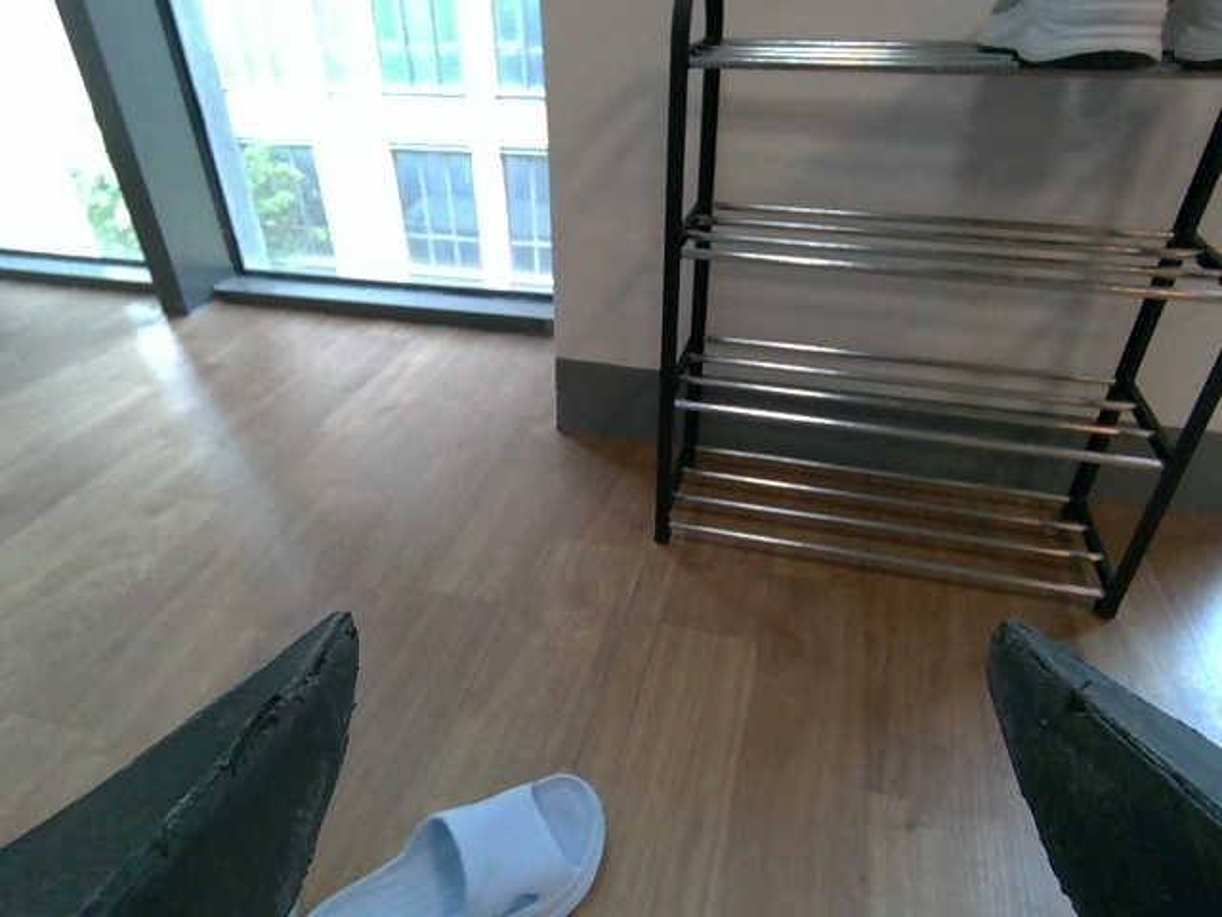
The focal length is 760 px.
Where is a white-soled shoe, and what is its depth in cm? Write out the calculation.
Pixel: (1051, 33)
Edges: (980, 34), (1161, 34)
Apparent size = 1161 − 980 = 181 px
True size ≈ 12.9 cm
Distance from the camera = focal length × true size / apparent size = 760 × 12.9 / 181 = 54.2 cm
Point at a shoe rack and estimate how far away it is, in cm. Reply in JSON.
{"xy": [739, 491], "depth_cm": 97.8}
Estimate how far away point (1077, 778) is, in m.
0.08
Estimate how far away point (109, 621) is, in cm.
83.3
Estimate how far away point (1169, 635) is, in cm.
76.8
